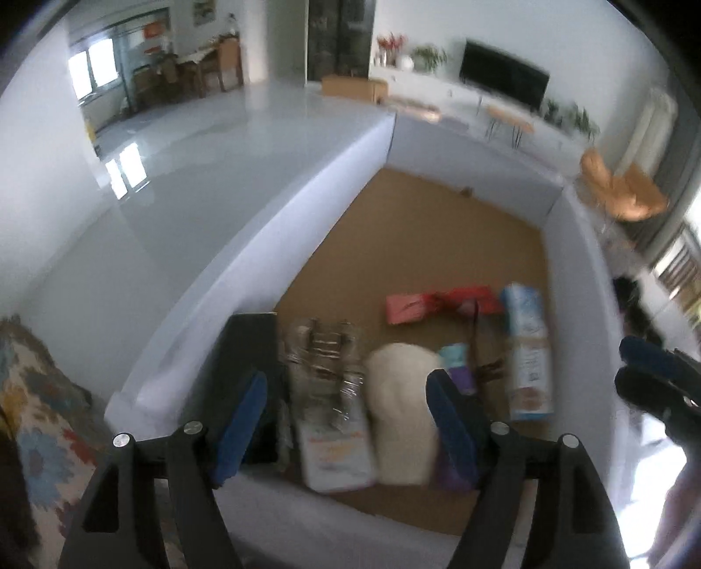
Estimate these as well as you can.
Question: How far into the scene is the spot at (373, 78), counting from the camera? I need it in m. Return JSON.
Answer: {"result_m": 2.038}

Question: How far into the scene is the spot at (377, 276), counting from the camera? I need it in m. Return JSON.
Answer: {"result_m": 0.254}

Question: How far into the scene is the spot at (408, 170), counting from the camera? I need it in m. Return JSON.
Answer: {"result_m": 0.376}

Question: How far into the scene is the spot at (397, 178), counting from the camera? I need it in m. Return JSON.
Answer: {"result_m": 0.359}

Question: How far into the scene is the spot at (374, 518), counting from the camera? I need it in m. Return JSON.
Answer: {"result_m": 0.138}

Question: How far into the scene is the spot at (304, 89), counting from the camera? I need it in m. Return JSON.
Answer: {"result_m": 2.220}

